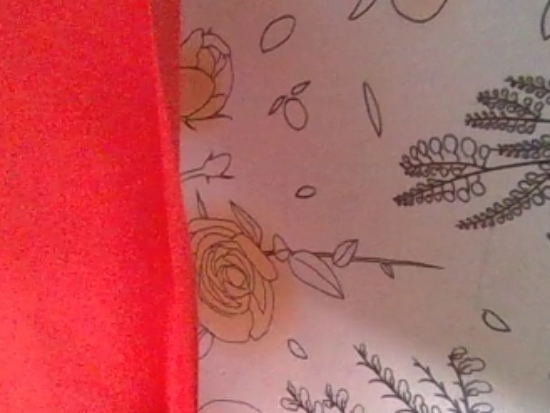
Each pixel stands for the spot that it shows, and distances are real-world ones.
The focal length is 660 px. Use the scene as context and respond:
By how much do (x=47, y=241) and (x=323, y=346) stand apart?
0.173 ft

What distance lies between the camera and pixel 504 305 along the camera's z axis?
98 millimetres

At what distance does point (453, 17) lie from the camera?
0.308 feet

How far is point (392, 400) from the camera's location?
0.112m

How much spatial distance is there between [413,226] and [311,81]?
29mm

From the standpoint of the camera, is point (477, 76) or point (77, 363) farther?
point (77, 363)

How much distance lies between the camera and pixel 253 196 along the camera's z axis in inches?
4.81

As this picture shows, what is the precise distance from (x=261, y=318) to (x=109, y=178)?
0.041 metres

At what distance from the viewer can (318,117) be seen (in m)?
0.110

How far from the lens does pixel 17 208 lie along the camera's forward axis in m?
0.112

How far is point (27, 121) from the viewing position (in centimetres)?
10.9

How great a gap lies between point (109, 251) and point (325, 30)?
2.03 inches

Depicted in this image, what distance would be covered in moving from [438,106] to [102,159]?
0.054 metres

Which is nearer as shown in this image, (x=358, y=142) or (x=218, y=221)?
(x=358, y=142)

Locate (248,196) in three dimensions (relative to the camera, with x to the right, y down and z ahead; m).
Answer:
(-0.005, -0.002, 0.123)

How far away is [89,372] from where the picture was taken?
4.57 inches

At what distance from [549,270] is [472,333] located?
1.5 cm

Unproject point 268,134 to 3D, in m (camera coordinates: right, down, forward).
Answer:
(-0.001, -0.013, 0.117)

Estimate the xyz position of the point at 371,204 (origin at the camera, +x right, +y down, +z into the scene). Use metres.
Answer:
(0.015, 0.000, 0.108)

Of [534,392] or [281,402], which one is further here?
[281,402]

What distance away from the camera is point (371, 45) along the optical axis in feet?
0.334
